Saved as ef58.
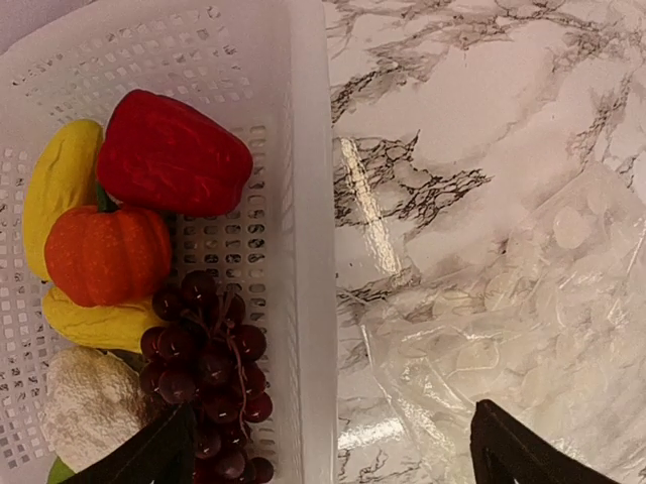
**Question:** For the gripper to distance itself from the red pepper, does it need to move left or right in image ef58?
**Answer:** Right

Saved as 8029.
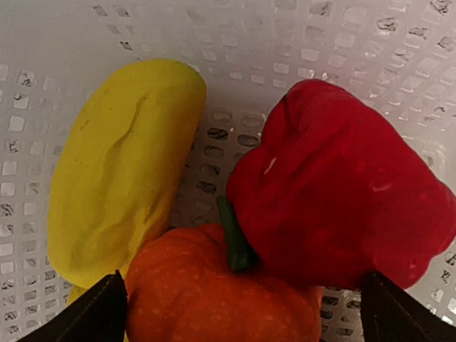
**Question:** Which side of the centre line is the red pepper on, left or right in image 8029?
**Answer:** Right

